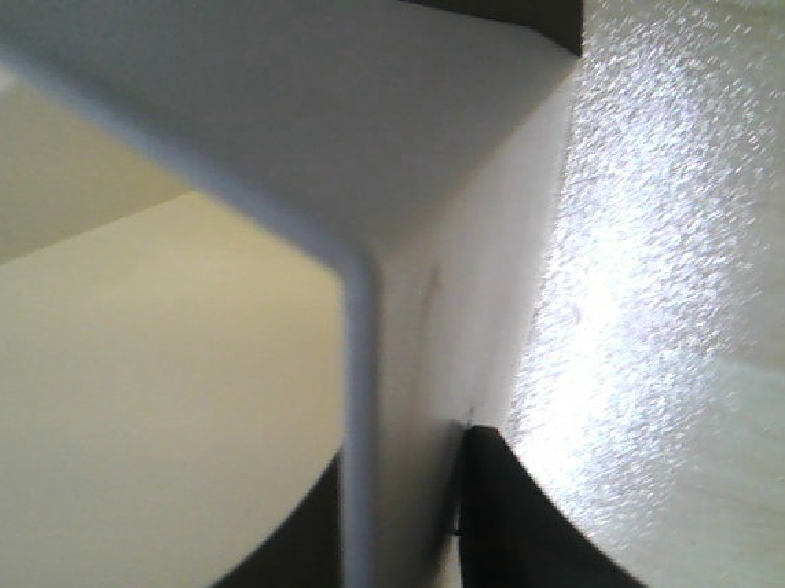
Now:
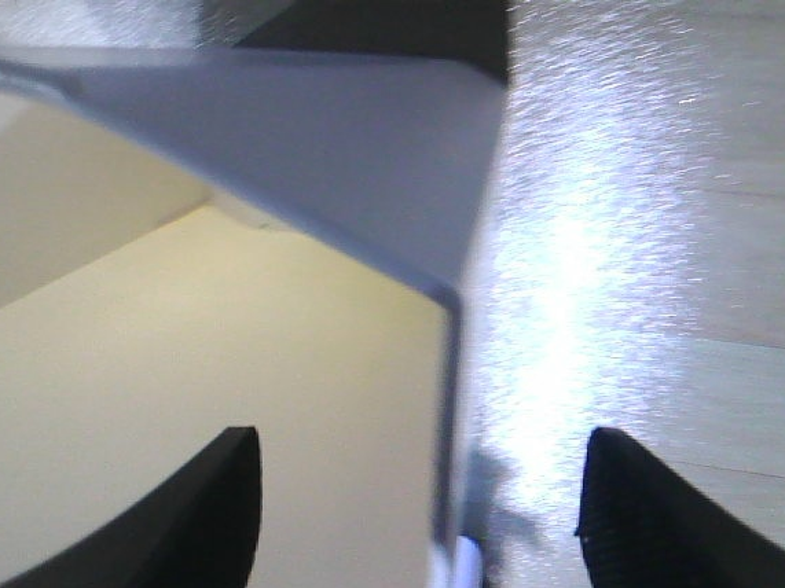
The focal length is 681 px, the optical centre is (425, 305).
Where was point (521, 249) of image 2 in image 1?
[577, 252]
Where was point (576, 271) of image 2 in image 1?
[633, 281]
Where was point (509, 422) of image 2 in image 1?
[540, 432]
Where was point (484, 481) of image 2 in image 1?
hidden
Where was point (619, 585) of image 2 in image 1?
on the gripper
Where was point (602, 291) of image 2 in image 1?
[659, 305]
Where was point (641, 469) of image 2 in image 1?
on the gripper
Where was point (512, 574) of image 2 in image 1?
hidden
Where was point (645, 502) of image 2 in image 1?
on the gripper
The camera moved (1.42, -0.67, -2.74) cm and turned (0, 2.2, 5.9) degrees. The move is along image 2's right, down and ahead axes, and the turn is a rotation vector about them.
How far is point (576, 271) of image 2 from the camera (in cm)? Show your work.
Same point in image 1: (633, 281)
Lens distortion: small
Without the rotation = (633, 281) rotated by (0, -2.2, -5.9) degrees = (601, 262)
Disparity in x = 601 - 576 = 25 px
Pixels from centre = 601 - 425 = 176 px
Depth = (focal length * move right - pixels from centre * move ahead) / disparity = (681 * 1.42 - 176 * (-2.74)) / 25 = (967.02 - (-482.24)) / 25 = 1449.26 / 25 = 58.0 cm
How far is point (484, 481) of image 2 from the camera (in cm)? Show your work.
Same point in image 1: hidden, so can't triangulate
Depth ~ 67.4 cm
